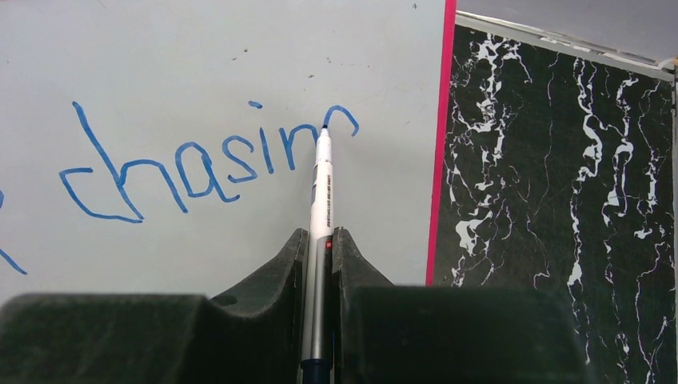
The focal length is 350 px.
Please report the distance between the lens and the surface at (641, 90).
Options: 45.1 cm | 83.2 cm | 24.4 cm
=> 45.1 cm
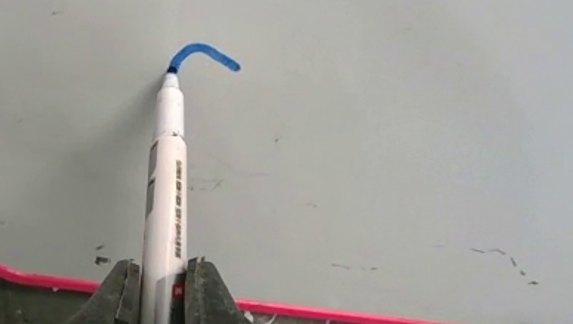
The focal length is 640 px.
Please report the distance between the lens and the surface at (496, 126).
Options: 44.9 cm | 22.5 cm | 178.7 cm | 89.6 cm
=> 22.5 cm
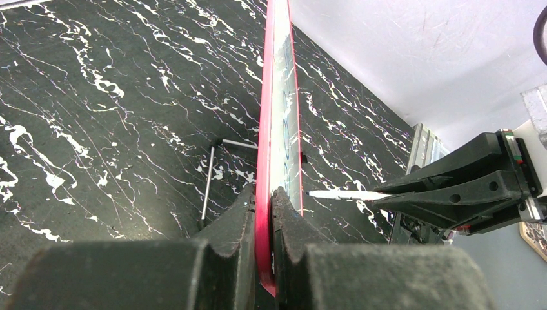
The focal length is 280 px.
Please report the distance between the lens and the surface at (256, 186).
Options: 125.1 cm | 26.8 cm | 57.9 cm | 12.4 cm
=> 12.4 cm
